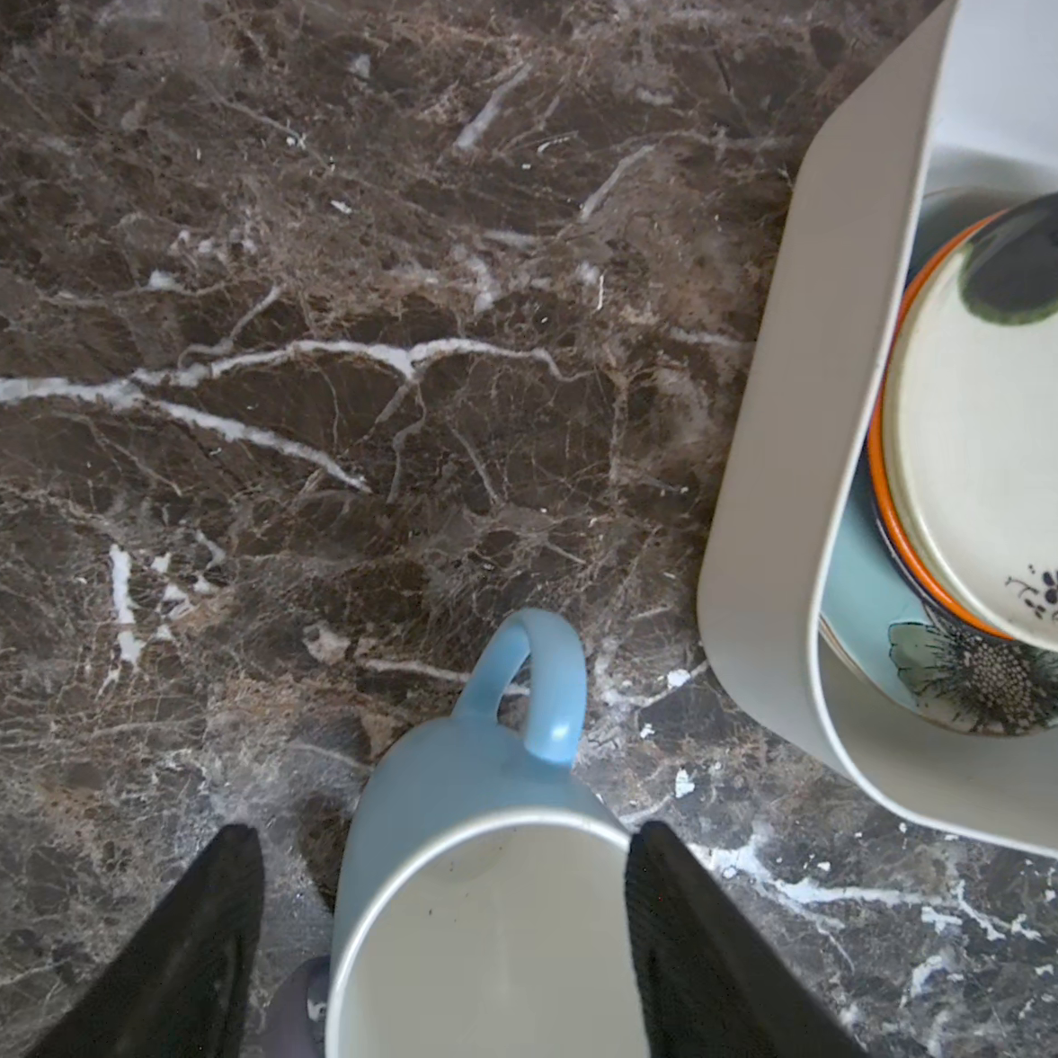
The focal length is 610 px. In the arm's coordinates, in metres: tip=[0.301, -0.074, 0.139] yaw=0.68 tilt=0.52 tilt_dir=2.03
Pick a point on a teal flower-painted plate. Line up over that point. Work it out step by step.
Teal flower-painted plate: pixel (984, 685)
Spot straight below the gripper: (389, 681)
Gap right in the picture ≈ 0.234 m
Gap up in the picture ≈ -0.005 m
Picture right, in the arm's axes = (cos(yaw), sin(yaw)) = (cos(0.68), sin(0.68)) = (0.778, 0.629)
Picture up, in the arm's axes = (-sin(yaw), cos(yaw)) = (-0.629, 0.778)
Move = gap right × picture right + gap up × picture up = 0.234 × (0.778, 0.629) + (-0.005) × (-0.629, 0.778) = (0.185, 0.143) m
Target = tip + move = (0.301, -0.074) + (0.185, 0.143) = (0.486, 0.069) m
Distance to move = √(0.185² + 0.143²) = 0.234 m
Lined up to begin with (within 0.02 m)? 0.234 ≥ 0.02, so no
